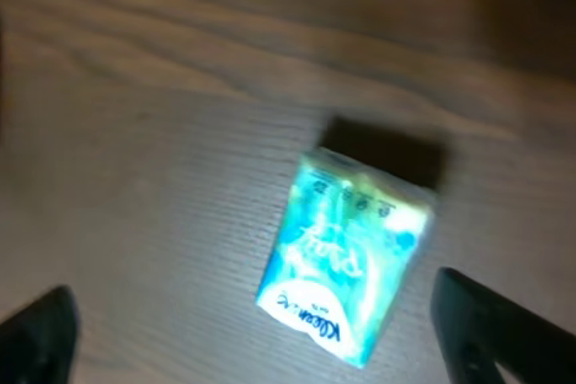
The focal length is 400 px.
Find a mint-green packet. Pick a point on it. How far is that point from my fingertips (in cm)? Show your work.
Where the fingertips would meet: at (244, 314), depth ≈ 9.5 cm
Mint-green packet: at (360, 212), depth ≈ 14.0 cm
Ahead = object depth - fingertip depth = 14.0 - 9.5 = 4.5 cm
Right of the fingertips ≈ 4.0 cm
Down from the fingertips ≈ -1.9 cm
Distance = sqrt(ahead^2 + right^2 + down^2) = sqrt(4.5^2 + 4.0^2 + (-1.9)^2) = 6.3 cm
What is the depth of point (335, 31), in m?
0.158
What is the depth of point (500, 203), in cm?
15.0
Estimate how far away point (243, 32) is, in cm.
17.3
